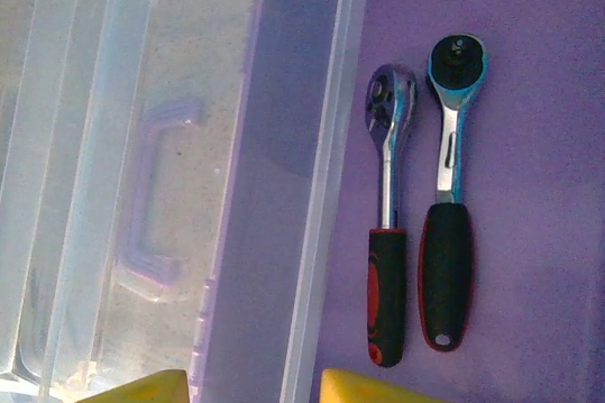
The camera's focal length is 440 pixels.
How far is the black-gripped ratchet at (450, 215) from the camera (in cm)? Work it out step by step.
Real size ≈ 14.8 cm
Opposite edges: (445, 351), (459, 33)
Apparent size = √((459 − 445)² + (351 − 33)²) = 318 px
Distance = focal length × real size / apparent size = 440 × 14.8 / 318 = 20.5 cm
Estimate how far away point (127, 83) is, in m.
0.18
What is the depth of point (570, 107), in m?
0.19
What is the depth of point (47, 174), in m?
0.22
